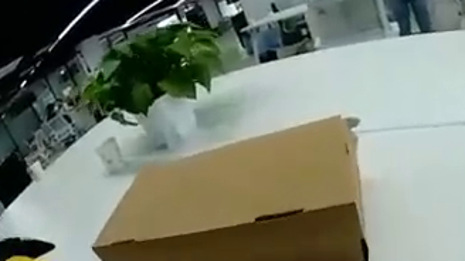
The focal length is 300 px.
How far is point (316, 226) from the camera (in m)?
0.235
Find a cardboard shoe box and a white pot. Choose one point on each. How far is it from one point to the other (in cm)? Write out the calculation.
Cardboard shoe box: pixel (261, 210), depth ≈ 24.9 cm
White pot: pixel (170, 121), depth ≈ 71.4 cm
Offset across the image ≈ 28.1 cm
Depth offset = 71.4 − 24.9 = 46.5 cm
Total distance = √(offset across the image² + depth offset²) = √(28.1² + 46.5²) = 54.3 cm
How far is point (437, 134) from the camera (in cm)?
38.6
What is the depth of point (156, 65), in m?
0.631
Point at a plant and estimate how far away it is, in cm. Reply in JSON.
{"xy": [173, 60], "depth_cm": 64.6}
